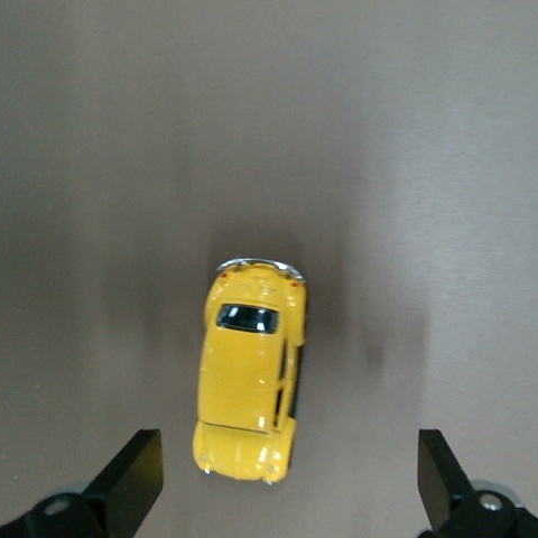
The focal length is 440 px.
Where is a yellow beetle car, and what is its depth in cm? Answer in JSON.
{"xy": [253, 342], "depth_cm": 18.1}
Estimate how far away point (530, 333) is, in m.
0.206
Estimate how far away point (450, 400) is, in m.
0.213
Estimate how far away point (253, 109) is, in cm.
20.1
